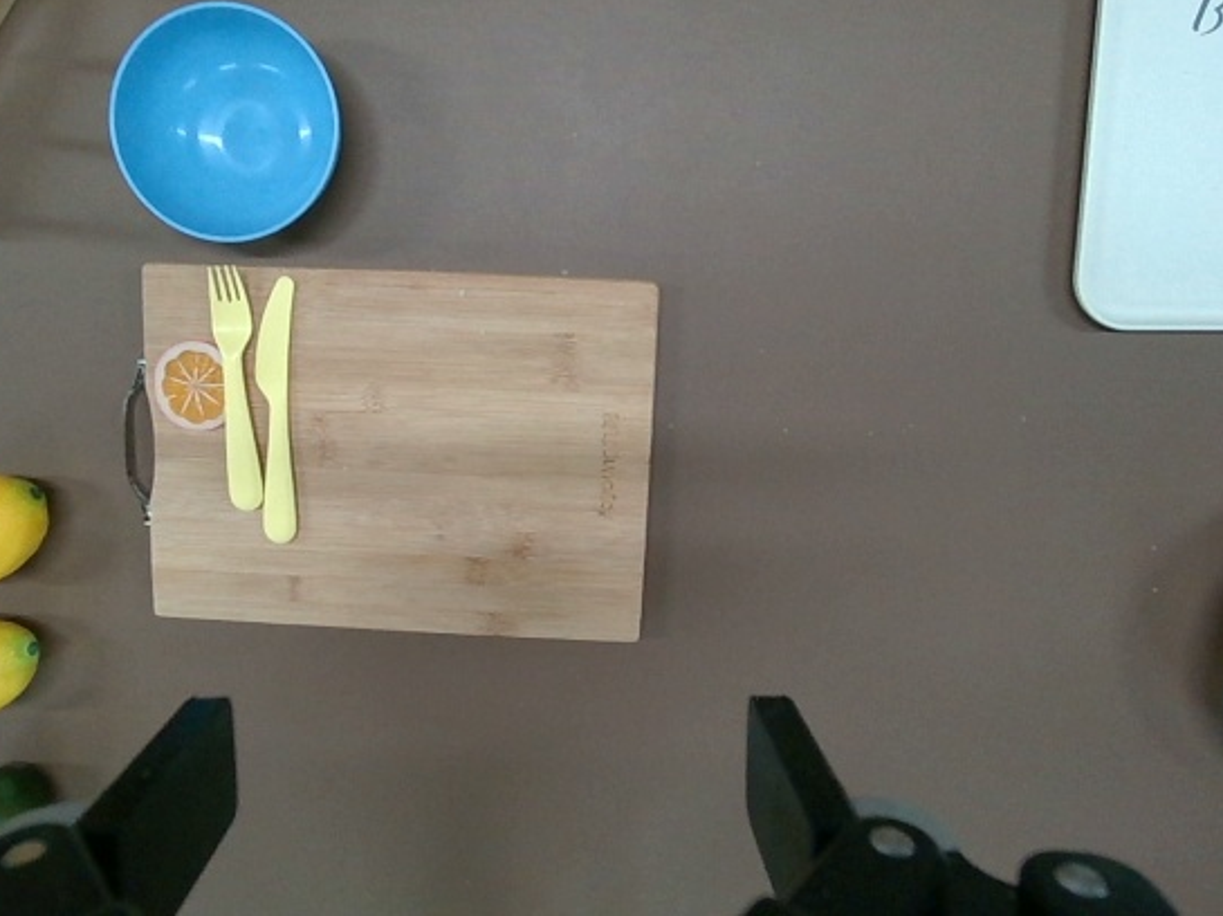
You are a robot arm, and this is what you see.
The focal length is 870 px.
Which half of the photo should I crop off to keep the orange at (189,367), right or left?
right

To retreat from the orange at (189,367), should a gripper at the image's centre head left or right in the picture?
right

